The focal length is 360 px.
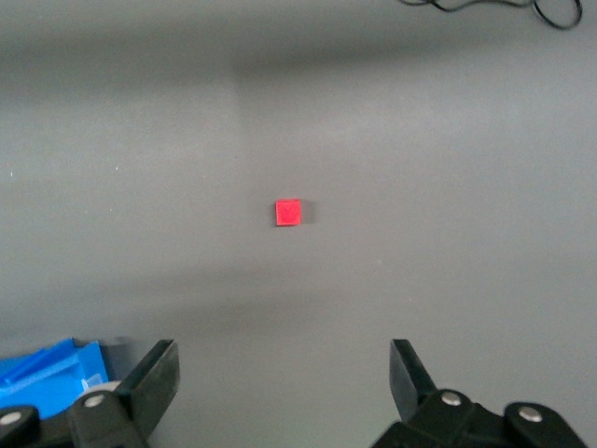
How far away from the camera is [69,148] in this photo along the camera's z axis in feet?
1.91

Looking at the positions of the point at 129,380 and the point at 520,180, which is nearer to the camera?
the point at 129,380

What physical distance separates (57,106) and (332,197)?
462 millimetres

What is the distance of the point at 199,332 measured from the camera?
0.63 meters

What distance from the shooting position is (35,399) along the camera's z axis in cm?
57.9

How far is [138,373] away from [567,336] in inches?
28.76

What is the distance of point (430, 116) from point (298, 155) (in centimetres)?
21.3

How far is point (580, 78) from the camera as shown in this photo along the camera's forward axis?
1.780 ft

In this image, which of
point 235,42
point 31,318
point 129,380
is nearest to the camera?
point 129,380

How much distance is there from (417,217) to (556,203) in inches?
8.82

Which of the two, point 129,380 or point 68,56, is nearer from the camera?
point 129,380

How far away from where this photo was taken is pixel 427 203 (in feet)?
1.91

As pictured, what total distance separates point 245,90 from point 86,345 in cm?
53.0

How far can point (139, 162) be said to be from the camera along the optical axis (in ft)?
1.91

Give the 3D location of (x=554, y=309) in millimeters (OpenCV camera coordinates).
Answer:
(433, 143, 610)

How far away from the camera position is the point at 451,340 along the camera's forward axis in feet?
2.05

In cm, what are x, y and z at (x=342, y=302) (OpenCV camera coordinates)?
(7.1, 13.2, 61.7)

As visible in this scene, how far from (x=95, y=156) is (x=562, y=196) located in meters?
0.76

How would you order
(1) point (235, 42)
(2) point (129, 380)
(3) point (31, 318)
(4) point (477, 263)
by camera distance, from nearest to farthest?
(2) point (129, 380) → (1) point (235, 42) → (4) point (477, 263) → (3) point (31, 318)

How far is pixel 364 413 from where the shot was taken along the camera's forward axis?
65.5cm

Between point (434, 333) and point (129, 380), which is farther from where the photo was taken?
point (434, 333)

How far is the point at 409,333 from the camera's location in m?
0.62

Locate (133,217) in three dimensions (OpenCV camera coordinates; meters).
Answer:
(-0.278, -0.012, 0.599)
